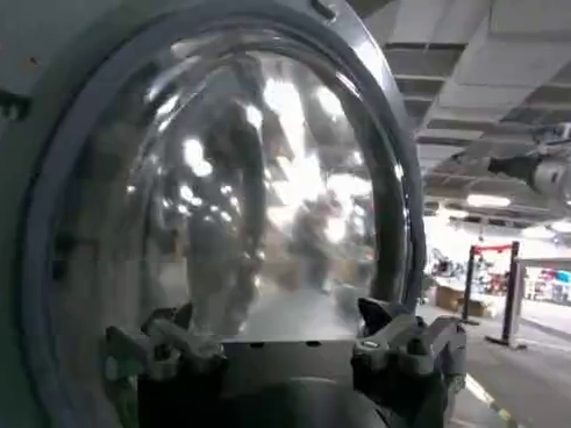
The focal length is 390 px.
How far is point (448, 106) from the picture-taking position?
6.627 meters

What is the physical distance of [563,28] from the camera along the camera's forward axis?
4415mm

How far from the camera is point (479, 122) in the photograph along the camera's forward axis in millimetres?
7002

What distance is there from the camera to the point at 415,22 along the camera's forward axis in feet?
17.752

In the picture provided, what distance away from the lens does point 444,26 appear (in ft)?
17.647

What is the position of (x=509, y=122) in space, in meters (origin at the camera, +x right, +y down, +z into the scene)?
(3.939, -1.605, 6.981)

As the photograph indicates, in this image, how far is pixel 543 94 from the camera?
599.4 centimetres

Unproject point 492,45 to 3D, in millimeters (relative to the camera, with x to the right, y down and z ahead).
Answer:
(2553, -2078, 4903)

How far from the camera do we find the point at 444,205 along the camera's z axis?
8.352 metres

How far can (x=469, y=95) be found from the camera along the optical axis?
20.239ft

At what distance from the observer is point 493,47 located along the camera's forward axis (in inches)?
193.86
